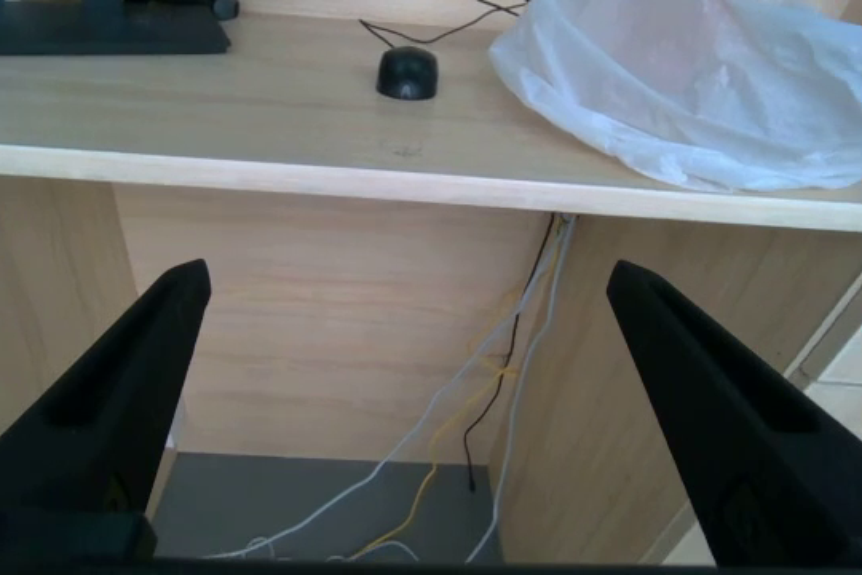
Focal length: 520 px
Operator: Not the length, the width: how wide is the black computer mouse @ (409, 69)? Write numbers in words.
Robot: forty-five millimetres
